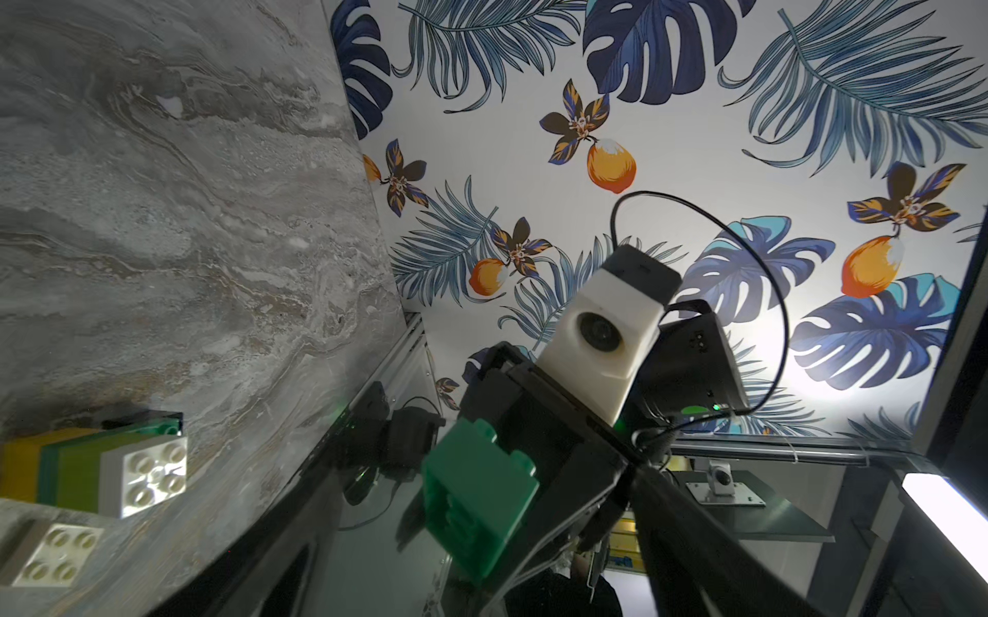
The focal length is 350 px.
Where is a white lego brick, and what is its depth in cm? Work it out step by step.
Pixel: (142, 470)
Opposite edges: (134, 443), (151, 506)
Span in the image = sqrt((151 - 134)^2 + (506 - 443)^2) = 65 px
Real span: about 3.6 cm
Distance = focal length * real span / span in the image = 350 * 3.6 / 65 = 19.4 cm
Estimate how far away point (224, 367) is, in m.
0.36
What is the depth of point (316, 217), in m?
0.50
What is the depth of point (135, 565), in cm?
28.5
